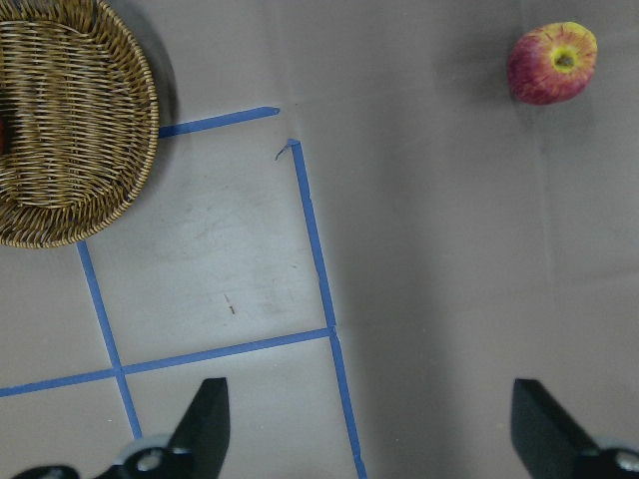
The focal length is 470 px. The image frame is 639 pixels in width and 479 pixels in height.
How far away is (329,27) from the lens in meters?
0.43

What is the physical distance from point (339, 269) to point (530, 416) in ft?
1.20

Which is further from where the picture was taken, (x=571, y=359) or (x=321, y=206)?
(x=571, y=359)

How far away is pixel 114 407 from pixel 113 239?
0.20m

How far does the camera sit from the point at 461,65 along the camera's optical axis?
0.44m

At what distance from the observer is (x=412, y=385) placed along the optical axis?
0.52 metres

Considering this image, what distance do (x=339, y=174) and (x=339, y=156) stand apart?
0.70 inches

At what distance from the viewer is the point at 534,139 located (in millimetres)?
462

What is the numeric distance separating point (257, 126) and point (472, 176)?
0.22m

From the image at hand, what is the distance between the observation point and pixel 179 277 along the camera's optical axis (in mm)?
488

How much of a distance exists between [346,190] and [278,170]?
7.2 cm

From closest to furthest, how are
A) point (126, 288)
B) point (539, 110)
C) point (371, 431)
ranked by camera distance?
point (539, 110) → point (126, 288) → point (371, 431)

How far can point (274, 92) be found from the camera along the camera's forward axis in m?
0.45

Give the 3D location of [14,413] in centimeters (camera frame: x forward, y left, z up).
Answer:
(51.9, 35.2, -19.6)

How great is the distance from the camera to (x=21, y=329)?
49.6 centimetres

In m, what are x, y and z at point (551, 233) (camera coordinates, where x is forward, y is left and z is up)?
(0.484, -0.232, 0.007)

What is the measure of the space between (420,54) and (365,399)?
367 millimetres

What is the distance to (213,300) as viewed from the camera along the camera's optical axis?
0.49 metres

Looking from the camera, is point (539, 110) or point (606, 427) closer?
point (539, 110)

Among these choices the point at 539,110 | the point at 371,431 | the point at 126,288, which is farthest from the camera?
the point at 371,431

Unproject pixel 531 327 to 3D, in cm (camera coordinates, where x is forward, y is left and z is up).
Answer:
(50.7, -22.1, -9.7)

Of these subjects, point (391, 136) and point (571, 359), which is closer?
point (391, 136)

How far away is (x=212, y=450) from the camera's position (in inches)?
4.78
